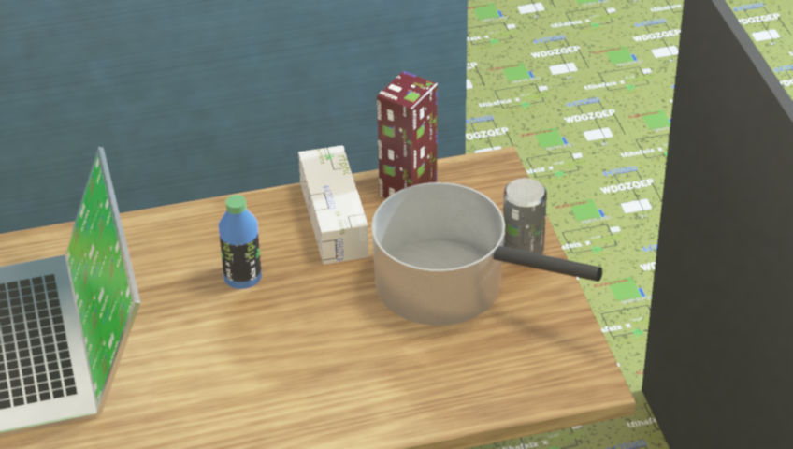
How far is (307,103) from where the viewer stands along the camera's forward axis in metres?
3.352

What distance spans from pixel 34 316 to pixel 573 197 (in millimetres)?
1572

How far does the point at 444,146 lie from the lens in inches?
137.79

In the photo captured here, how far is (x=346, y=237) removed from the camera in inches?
112.54

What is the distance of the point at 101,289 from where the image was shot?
2.683 metres

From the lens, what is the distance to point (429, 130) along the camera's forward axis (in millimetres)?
2929

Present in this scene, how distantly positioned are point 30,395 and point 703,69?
1.171 meters

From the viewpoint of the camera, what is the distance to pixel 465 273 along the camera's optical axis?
2718mm

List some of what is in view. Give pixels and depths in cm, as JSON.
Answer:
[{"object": "pot", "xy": [447, 242], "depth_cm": 291.5}, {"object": "bottle", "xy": [239, 245], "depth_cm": 278.7}]

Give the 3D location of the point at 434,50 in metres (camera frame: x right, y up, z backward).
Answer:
(0.068, 0.315, -3.344)

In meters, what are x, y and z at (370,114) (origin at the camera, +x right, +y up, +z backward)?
(-0.047, 0.202, -3.405)

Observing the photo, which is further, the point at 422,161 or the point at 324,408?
the point at 422,161

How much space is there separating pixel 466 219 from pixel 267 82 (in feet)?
1.938

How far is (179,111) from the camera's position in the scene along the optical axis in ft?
10.805

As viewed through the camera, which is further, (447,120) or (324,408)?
(447,120)

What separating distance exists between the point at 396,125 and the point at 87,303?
21.68 inches

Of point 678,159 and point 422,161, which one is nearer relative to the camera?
point 422,161

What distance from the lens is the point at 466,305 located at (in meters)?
2.765
